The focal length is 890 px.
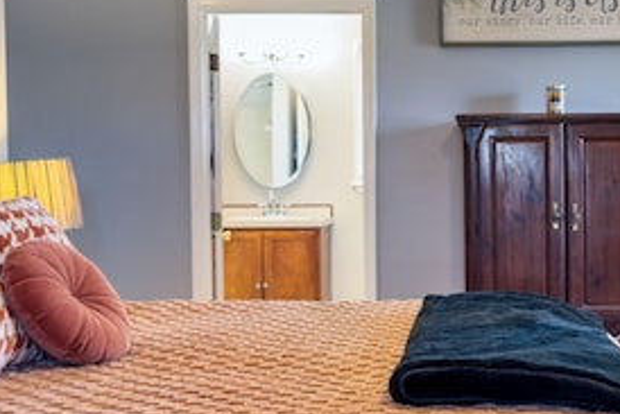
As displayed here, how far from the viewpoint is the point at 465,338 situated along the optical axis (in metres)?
1.86

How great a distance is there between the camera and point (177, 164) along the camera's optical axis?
178 inches

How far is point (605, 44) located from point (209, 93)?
1.97 metres

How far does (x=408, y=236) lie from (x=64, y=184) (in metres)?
1.69

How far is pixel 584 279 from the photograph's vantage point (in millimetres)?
3882

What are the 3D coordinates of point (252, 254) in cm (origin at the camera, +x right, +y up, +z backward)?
(-33, -29, -546)

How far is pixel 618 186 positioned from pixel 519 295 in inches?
61.9

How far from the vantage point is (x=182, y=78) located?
4.49 m

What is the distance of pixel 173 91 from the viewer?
4.50 metres

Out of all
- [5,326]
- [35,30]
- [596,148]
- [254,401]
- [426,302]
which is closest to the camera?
[254,401]

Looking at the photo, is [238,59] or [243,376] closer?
[243,376]

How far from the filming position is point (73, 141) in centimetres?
456

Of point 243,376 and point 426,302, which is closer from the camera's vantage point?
point 243,376

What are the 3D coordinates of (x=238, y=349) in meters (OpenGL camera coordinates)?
(-0.16, -0.34, -2.18)

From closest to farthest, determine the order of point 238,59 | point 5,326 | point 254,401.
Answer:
1. point 254,401
2. point 5,326
3. point 238,59

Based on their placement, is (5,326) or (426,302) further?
(426,302)

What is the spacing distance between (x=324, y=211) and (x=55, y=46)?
2.08 metres

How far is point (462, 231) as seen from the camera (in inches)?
172

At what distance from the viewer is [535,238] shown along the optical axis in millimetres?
3929

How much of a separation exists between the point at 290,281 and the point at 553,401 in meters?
3.95

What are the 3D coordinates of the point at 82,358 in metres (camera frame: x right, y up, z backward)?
(-0.50, -0.34, -2.10)

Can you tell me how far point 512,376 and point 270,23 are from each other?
4.76 metres

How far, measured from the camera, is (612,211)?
3858 mm
